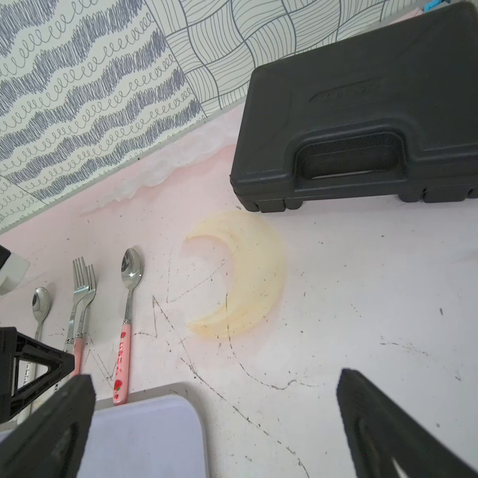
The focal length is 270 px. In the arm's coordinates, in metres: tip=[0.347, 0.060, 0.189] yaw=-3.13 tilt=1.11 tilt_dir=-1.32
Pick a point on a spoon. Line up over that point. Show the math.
Spoon: pixel (132, 266)
Spot straight below the gripper: (299, 412)
Gap right in the picture ≈ -0.198 m
Gap up in the picture ≈ 0.162 m
Picture right, in the arm's axes = (cos(yaw), sin(yaw)) = (cos(-3.13), sin(-3.13)) = (-1.000, -0.012)
Picture up, in the arm's axes = (-sin(yaw), cos(yaw)) = (0.012, -1.000)
Move = gap right × picture right + gap up × picture up = -0.198 × (-1.000, -0.012) + 0.162 × (0.012, -1.000) = (0.200, -0.160) m
Goal = tip + move = (0.347, 0.060) + (0.200, -0.160) = (0.547, -0.100) m
Distance to move = √(0.200² + (-0.160)²) = 0.256 m
Lined up before the move (within 0.02 m)? 0.256 ≥ 0.02, so no
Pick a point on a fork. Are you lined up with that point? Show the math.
Fork: pixel (92, 277)
Spot straight below the gripper: (299, 412)
Gap right in the picture ≈ -0.283 m
Gap up in the picture ≈ 0.166 m
Picture right, in the arm's axes = (cos(yaw), sin(yaw)) = (cos(-3.13), sin(-3.13)) = (-1.000, -0.012)
Picture up, in the arm's axes = (-sin(yaw), cos(yaw)) = (0.012, -1.000)
Move = gap right × picture right + gap up × picture up = -0.283 × (-1.000, -0.012) + 0.166 × (0.012, -1.000) = (0.285, -0.163) m
Goal = tip + move = (0.347, 0.060) + (0.285, -0.163) = (0.632, -0.103) m
Distance to move = √(0.285² + (-0.163)²) = 0.328 m
Lined up (within 0.02 m)? 0.328 ≥ 0.02, so no
